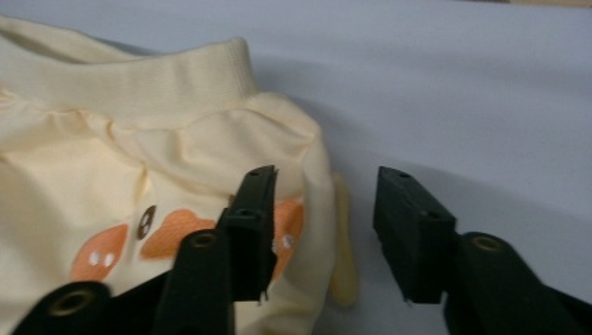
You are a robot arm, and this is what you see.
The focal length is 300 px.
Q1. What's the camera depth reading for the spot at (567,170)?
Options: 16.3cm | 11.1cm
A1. 11.1cm

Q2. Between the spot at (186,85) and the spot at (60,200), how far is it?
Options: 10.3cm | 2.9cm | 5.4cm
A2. 10.3cm

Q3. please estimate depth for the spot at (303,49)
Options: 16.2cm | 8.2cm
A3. 16.2cm

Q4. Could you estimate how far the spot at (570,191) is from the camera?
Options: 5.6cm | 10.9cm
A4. 10.9cm

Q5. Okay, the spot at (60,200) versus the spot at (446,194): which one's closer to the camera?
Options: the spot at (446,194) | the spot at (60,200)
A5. the spot at (446,194)

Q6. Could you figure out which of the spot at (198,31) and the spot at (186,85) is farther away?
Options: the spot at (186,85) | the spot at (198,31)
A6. the spot at (198,31)

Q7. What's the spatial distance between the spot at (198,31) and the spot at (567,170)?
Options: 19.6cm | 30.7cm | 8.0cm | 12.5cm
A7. 19.6cm

